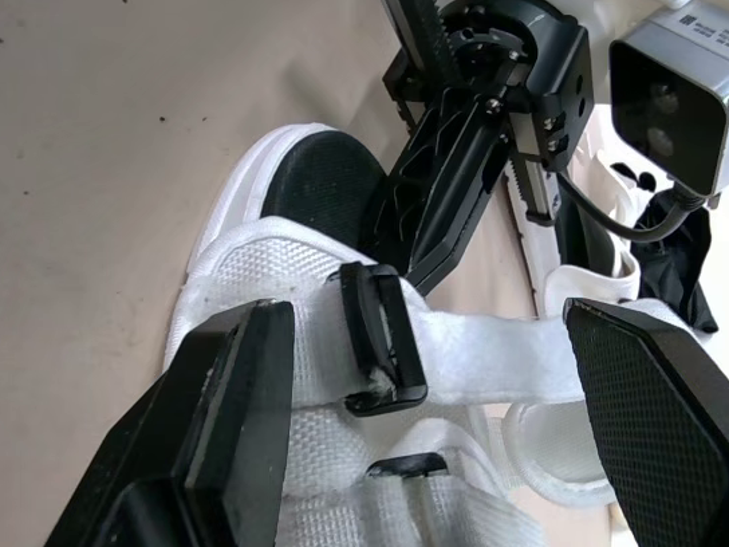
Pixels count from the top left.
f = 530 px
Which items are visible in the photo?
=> White sandals, straps, black grippers, a camera
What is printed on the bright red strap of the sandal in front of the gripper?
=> The sandal's strap is white rather than bright red, and no print is visible on it.
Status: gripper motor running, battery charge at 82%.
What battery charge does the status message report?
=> The status message reports a battery charge of 82%.
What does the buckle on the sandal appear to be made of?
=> The buckle appears to be made of black plastic.
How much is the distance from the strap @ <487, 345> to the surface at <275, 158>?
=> Roughly 67 mm in a straight line.
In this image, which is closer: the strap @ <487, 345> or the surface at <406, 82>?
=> The nearer one is the strap @ <487, 345>.
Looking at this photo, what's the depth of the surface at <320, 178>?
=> Its depth is about 138 mm.
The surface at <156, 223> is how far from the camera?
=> The camera is 114 mm from the surface at <156, 223>.
